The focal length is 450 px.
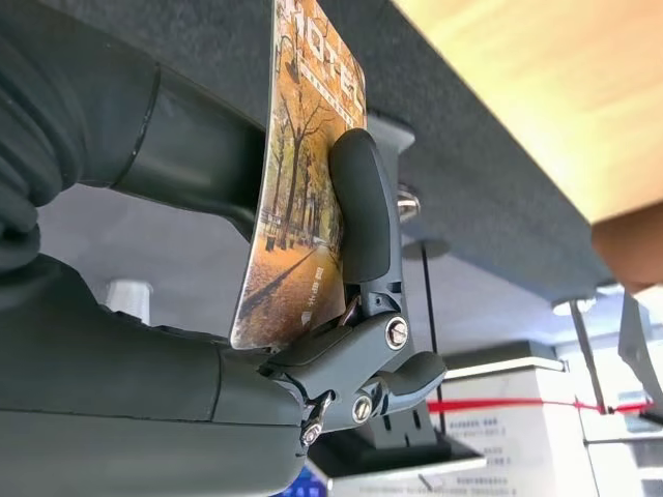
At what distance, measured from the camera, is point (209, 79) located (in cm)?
120.0

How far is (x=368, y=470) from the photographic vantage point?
86.6cm

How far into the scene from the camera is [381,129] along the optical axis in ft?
4.598

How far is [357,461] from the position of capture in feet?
2.922

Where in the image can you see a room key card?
(290, 206)

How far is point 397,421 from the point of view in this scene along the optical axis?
1020 millimetres

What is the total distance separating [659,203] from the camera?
1.388 feet
